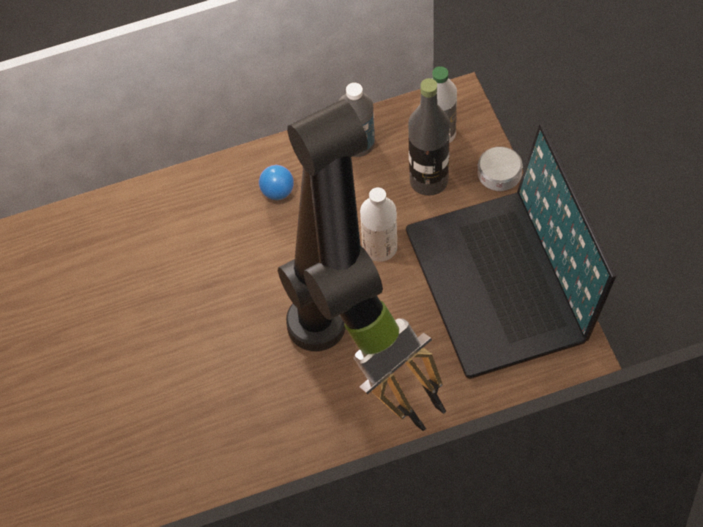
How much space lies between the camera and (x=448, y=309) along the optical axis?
3310 millimetres

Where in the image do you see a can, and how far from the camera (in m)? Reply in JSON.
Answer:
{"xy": [499, 168], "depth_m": 3.440}

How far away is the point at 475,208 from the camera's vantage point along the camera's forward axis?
134.75 inches

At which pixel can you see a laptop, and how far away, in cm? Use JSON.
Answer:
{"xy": [516, 268], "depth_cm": 334.8}

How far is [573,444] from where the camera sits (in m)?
2.719

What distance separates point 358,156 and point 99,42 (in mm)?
559

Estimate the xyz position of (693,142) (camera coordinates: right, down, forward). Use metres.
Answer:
(0.811, -0.287, 4.266)

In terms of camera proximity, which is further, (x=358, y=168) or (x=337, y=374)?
(x=358, y=168)

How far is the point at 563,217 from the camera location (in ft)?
10.647

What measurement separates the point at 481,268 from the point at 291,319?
369mm

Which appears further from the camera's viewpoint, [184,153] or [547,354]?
[184,153]

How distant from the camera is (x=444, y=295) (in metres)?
3.326

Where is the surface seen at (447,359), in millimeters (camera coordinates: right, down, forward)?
(175, 175, 3269)

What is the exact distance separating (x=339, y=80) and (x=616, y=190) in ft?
2.432

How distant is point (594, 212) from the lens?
4174mm

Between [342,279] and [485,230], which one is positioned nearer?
[342,279]

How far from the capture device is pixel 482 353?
3260 millimetres

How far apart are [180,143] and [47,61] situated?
453mm

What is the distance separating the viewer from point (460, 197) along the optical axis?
3.450 metres
